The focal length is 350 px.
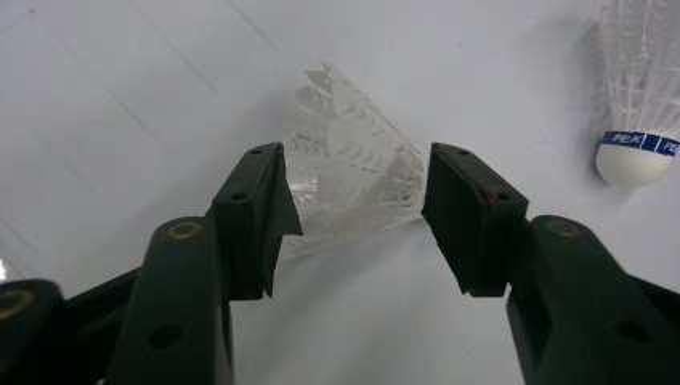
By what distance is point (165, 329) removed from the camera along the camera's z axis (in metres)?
0.052

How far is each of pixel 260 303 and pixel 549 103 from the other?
6.26 inches

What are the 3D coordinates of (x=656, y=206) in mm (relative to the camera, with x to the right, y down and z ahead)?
(154, 6, 169)

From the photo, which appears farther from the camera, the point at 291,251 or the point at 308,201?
the point at 291,251

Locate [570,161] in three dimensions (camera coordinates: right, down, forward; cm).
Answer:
(10.8, -1.5, 16.3)

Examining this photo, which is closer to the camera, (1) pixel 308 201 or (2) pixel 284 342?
(1) pixel 308 201

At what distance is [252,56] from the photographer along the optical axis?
0.145m

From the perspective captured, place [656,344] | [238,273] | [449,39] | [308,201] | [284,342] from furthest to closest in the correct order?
[449,39] → [284,342] → [308,201] → [238,273] → [656,344]

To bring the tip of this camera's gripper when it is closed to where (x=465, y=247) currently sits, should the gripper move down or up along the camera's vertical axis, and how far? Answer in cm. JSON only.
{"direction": "down", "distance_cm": 1.9}

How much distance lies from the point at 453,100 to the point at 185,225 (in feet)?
0.417

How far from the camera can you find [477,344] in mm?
150

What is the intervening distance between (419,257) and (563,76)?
113 mm

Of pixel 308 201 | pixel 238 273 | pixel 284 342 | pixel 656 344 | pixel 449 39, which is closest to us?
pixel 656 344

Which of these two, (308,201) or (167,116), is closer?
(308,201)

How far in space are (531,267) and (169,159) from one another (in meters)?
0.129

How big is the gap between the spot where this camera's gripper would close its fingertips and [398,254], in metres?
0.054

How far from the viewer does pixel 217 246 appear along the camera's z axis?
72mm

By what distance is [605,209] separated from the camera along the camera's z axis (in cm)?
16.4

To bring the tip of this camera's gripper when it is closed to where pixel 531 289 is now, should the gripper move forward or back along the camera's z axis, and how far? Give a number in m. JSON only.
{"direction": "back", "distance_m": 0.036}

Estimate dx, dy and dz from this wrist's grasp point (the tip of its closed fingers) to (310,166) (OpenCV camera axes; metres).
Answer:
(-0.016, -0.005, 0.018)

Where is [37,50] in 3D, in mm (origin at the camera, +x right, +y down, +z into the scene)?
(-117, -55, 133)

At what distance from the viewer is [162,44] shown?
0.460 ft

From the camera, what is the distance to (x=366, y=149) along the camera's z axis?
0.109m

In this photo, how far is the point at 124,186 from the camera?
134 mm

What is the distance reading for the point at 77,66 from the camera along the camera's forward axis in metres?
0.135

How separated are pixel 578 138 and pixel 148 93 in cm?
19.2

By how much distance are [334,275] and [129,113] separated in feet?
0.341
